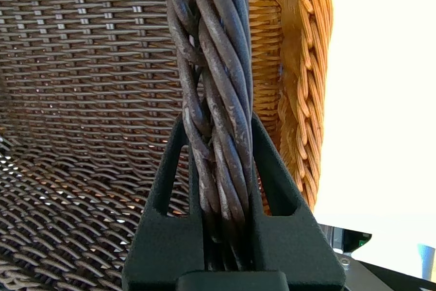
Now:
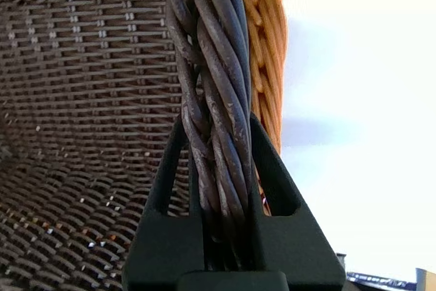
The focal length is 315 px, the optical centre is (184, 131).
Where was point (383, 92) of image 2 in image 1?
[405, 82]
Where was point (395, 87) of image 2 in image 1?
[416, 78]
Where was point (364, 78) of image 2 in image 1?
[388, 69]
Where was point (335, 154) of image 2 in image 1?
[357, 137]
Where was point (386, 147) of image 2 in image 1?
[404, 133]
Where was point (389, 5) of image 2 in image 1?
[416, 3]
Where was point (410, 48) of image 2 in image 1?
[433, 43]
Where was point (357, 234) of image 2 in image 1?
[372, 213]
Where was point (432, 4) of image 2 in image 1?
out of view
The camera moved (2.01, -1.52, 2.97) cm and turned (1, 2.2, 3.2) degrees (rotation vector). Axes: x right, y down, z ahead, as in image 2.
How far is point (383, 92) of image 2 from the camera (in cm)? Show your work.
In image 1: (405, 82)
Lens distortion: small
Corrected for the turn = (405, 82) rotated by (-1, -2.2, -3.2) degrees = (384, 77)
Shift in y = 77 − 92 = -15 px
Pixels from centre = 77 − 131 = -54 px
Depth = (focal length × move down − pixels from centre × move ahead) / shift = (315 × (-1.52) − (-54) × 2.97) / (-15) = (-478.8 − (-160.38)) / (-15) = -318.42 / (-15) = 21.2 cm
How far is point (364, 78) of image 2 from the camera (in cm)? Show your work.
In image 1: (388, 69)
Lens distortion: small
Corrected for the turn = (388, 69) rotated by (-1, -2.2, -3.2) degrees = (367, 65)
Shift in y = 65 − 78 = -13 px
Pixels from centre = 65 − 131 = -66 px
Depth = (focal length × move down − pixels from centre × move ahead) / shift = (315 × (-1.52) − (-66) × 2.97) / (-13) = (-478.8 − (-196.02)) / (-13) = -282.78 / (-13) = 21.8 cm
